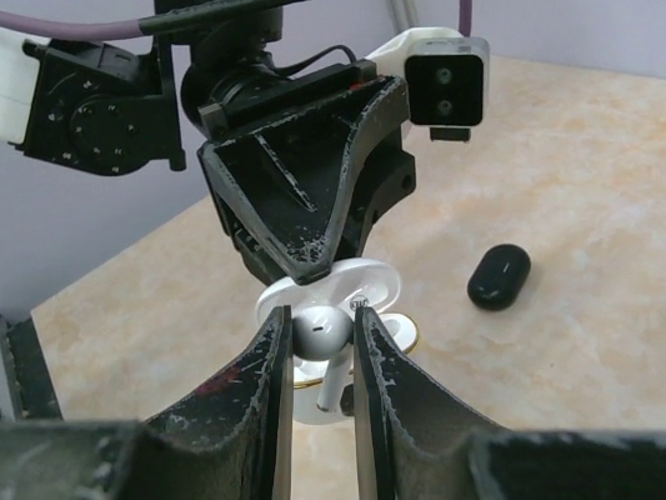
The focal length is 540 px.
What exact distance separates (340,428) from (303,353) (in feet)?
1.017

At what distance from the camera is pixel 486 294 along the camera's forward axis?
16.55 inches

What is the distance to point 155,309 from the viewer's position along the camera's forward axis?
1.897ft

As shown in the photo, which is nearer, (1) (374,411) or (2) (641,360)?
(1) (374,411)

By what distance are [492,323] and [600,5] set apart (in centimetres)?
43.2

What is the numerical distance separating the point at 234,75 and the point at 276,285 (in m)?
0.146

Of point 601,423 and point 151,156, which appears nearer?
point 151,156

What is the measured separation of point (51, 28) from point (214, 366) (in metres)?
0.305

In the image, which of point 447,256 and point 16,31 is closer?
point 16,31

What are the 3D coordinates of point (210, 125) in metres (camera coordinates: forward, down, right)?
(0.232, -0.053, -0.052)

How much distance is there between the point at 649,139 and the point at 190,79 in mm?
454

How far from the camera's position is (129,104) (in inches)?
11.13

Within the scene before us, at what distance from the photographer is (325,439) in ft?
1.295

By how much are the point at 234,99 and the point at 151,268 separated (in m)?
0.418

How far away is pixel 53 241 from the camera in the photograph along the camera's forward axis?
709 mm

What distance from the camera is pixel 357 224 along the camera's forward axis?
9.60 inches

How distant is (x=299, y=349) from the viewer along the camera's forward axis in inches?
4.38

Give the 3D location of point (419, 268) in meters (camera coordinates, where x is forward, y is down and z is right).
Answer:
(0.496, 0.017, 0.080)

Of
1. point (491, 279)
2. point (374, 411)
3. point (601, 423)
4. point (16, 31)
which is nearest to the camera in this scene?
point (374, 411)

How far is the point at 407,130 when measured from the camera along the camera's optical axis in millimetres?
301

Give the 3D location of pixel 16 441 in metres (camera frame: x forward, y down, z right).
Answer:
(0.034, 0.012, -0.020)

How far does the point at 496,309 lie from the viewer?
0.426m

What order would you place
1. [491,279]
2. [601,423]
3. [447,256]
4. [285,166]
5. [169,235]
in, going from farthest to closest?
[169,235] > [447,256] > [491,279] > [601,423] > [285,166]
